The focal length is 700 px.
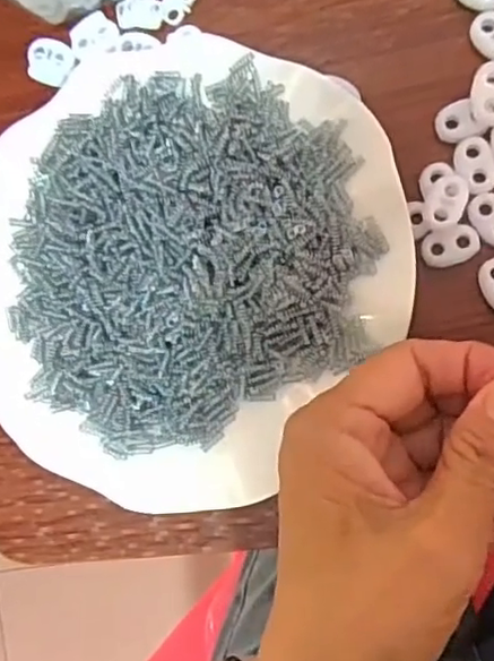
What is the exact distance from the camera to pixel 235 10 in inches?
12.35

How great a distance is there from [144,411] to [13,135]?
129 mm

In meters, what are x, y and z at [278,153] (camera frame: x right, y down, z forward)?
(0.013, -0.070, 0.279)

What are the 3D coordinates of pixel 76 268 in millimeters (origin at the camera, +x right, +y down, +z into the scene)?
(-72, -26, 299)

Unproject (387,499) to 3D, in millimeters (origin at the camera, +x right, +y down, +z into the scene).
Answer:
(40, 49, 197)

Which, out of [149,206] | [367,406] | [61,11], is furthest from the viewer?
[61,11]

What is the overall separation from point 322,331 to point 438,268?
0.174ft

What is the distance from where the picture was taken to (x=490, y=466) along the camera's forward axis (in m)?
0.191

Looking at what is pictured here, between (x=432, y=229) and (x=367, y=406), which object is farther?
(x=432, y=229)

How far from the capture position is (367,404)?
0.677 ft

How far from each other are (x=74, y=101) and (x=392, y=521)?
0.223m

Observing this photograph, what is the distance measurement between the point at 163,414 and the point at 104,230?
0.081 m

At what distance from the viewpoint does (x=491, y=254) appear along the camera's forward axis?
27.5cm

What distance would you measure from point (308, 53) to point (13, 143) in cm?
13.0

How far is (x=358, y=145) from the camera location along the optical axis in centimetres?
27.3

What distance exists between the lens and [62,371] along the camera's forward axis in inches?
11.80

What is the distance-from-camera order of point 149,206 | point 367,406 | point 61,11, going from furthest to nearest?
1. point 61,11
2. point 149,206
3. point 367,406

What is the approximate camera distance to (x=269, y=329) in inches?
11.04

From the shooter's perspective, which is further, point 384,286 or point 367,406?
point 384,286

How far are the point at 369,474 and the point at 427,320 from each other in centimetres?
9.5

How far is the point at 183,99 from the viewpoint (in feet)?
0.949

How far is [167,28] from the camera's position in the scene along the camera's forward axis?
0.315 metres
